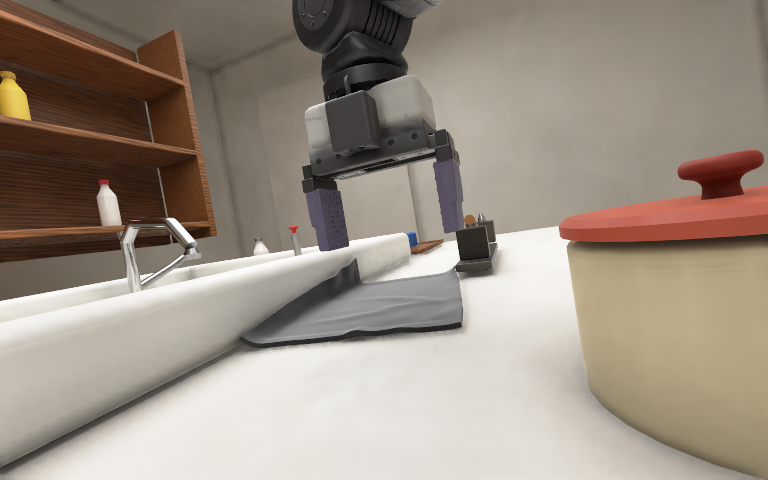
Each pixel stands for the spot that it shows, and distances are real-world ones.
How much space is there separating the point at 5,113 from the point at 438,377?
180.4 centimetres

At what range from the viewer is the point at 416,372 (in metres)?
0.200

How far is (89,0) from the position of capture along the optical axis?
6.716 feet

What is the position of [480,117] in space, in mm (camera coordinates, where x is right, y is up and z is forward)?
(654, 831, 2281)

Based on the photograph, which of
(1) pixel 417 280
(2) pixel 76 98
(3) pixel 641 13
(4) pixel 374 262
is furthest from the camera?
(3) pixel 641 13

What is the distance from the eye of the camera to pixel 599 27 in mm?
2005

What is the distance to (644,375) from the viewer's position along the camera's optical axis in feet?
0.381

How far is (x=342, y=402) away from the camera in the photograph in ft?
0.587

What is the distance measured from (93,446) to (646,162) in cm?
254.6

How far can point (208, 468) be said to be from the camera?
0.142 m

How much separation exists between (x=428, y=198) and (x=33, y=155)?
2.079 metres

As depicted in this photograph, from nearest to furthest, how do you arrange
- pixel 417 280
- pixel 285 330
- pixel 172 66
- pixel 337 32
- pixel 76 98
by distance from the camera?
pixel 337 32, pixel 285 330, pixel 417 280, pixel 76 98, pixel 172 66

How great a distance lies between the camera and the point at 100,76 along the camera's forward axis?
1.562 m

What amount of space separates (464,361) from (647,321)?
4.34 inches

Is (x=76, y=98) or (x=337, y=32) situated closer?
(x=337, y=32)

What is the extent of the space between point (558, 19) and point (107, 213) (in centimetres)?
266.6

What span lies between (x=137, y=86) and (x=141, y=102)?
0.709 feet

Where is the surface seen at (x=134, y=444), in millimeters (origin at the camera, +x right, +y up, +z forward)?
(-127, -104, 171)

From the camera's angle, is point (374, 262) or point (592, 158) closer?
point (374, 262)

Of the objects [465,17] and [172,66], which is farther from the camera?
[465,17]

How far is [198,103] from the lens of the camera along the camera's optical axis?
9.486ft

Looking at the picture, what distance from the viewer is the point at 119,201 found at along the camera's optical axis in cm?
170.4

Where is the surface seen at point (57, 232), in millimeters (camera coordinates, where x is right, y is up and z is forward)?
(-1156, 27, 1191)
